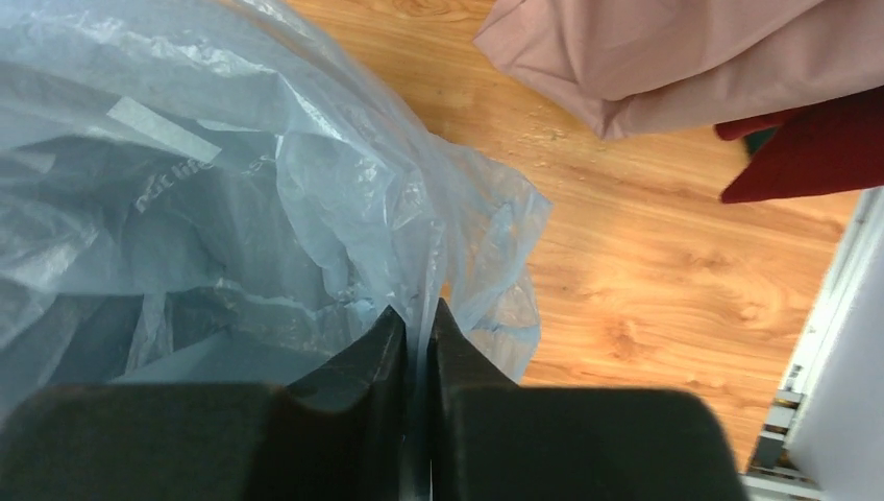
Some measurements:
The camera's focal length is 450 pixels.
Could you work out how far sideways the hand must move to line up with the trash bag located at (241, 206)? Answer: 5.0 in to the left.
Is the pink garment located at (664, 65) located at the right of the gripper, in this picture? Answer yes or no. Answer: Yes.
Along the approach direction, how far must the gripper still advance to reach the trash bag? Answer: 5.3 in.
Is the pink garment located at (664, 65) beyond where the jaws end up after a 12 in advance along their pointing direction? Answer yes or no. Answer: No.
